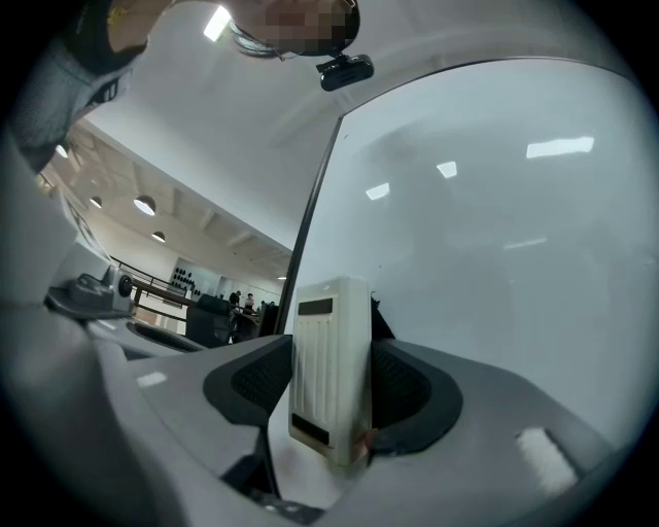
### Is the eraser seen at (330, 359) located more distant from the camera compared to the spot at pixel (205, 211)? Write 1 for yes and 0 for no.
0

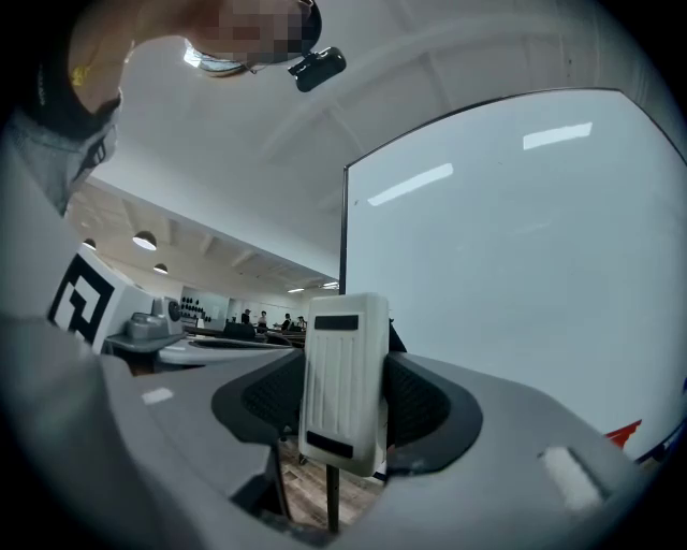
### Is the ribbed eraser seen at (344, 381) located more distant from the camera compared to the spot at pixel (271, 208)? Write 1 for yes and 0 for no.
0

